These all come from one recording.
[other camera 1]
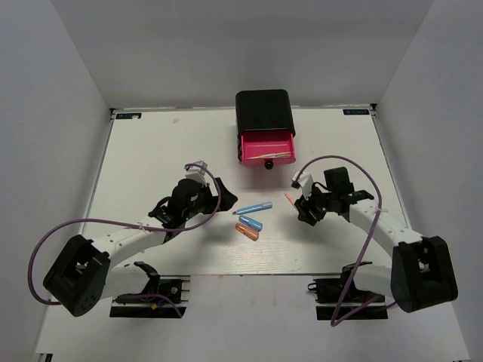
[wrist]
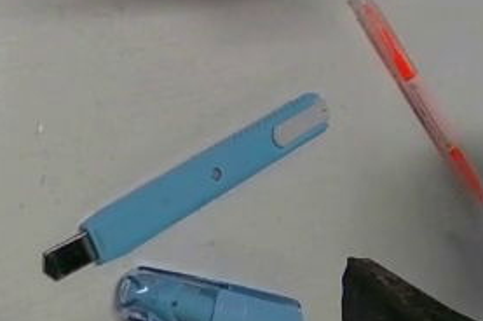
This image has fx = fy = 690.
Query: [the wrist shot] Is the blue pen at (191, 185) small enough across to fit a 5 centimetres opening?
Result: yes
